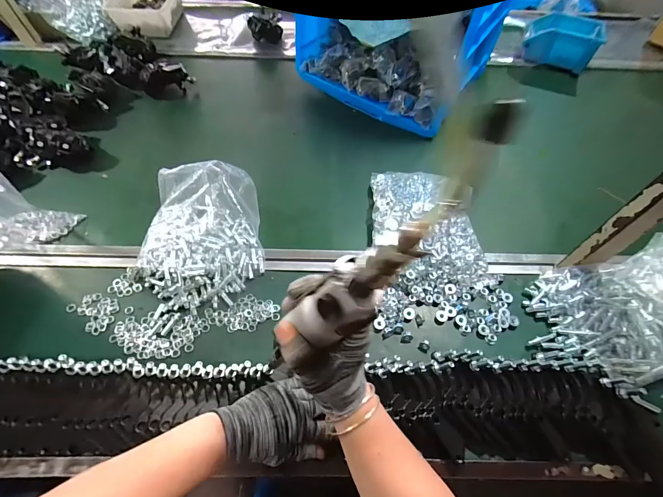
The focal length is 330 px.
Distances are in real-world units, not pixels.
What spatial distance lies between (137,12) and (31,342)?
2.910 ft

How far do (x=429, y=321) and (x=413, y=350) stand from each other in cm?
5.3

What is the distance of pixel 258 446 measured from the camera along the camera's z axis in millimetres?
358

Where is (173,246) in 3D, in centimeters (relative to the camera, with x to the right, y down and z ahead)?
(-25.1, -0.2, 53.5)

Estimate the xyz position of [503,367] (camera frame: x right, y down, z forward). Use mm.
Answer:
(230, 161, 427)

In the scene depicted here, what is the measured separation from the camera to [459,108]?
0.963 meters

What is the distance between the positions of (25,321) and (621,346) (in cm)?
87.1

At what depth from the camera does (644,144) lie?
68.4cm

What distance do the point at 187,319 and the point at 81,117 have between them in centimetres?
55.4

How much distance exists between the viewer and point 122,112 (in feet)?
2.549

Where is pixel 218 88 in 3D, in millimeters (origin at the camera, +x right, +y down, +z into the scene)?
(-282, -401, 856)

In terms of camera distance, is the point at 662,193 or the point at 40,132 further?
the point at 40,132

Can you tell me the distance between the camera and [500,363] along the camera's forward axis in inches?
16.80

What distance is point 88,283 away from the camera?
1.761 ft

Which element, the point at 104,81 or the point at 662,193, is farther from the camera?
the point at 104,81

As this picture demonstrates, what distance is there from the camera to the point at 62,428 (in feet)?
1.339

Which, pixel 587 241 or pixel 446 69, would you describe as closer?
pixel 587 241

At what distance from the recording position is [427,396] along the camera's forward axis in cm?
42.6

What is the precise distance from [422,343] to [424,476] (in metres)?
0.185

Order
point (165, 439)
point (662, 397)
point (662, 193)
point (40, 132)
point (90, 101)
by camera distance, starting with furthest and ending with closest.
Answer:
point (90, 101), point (40, 132), point (662, 397), point (662, 193), point (165, 439)

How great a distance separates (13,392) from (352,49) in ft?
2.842

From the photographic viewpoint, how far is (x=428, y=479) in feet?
1.057

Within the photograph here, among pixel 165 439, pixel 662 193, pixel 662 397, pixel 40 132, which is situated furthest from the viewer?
pixel 40 132
